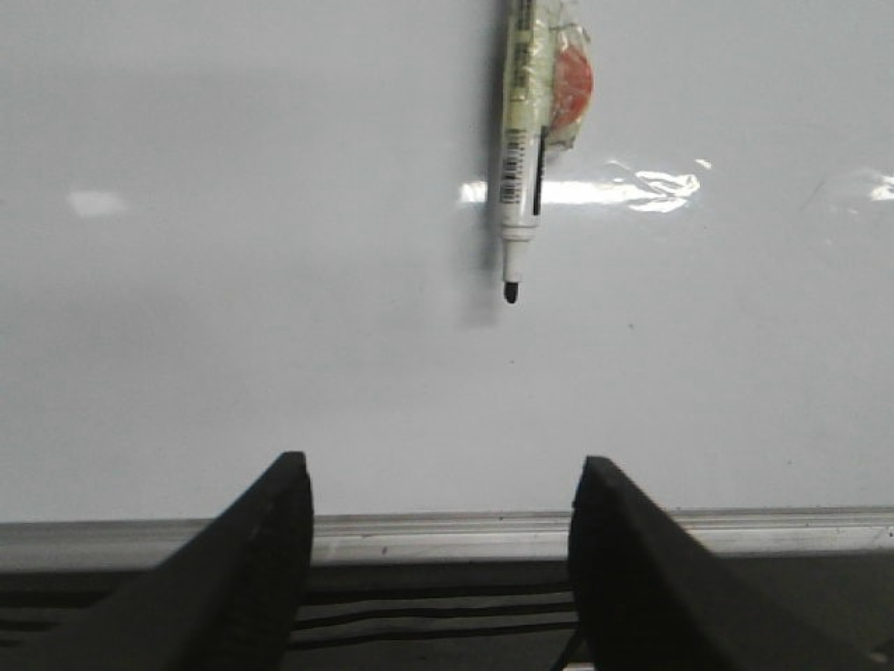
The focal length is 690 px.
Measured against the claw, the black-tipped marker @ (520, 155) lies right.
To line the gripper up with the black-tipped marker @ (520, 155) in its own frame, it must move 40 mm up.
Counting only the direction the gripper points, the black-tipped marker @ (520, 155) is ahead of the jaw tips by 127 mm.
